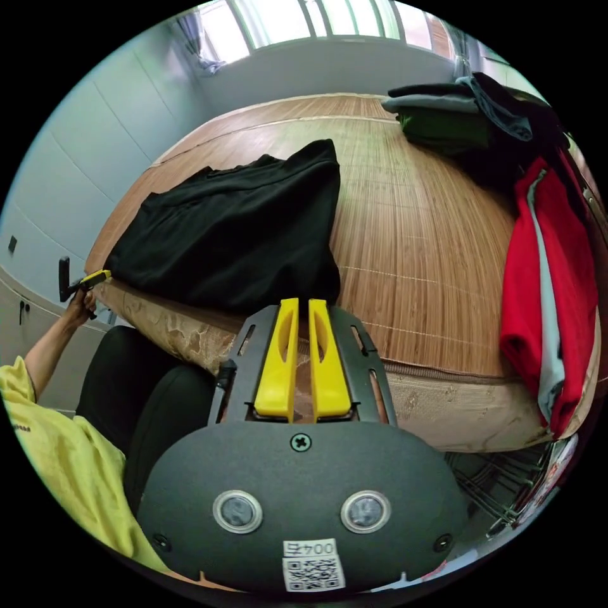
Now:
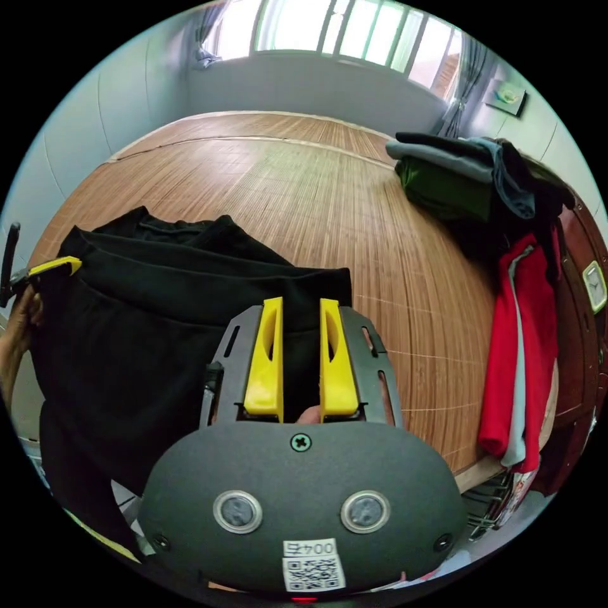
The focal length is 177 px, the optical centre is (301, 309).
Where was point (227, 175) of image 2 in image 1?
[256, 152]
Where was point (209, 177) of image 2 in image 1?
[243, 156]
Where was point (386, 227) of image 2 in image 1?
[381, 161]
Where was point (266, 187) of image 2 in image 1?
[283, 154]
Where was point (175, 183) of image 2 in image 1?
[218, 166]
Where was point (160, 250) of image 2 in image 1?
[212, 198]
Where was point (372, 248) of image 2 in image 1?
[364, 175]
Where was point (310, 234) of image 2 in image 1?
hidden
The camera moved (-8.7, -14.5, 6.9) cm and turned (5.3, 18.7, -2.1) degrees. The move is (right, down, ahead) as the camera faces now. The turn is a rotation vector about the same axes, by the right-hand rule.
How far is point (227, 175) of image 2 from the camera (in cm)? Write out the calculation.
Same point in image 1: (256, 152)
Lens distortion: too large to triangulate
Depth ≈ 32.5 cm
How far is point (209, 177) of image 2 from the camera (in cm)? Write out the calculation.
Same point in image 1: (243, 156)
Lens distortion: too large to triangulate
Depth ≈ 31.8 cm
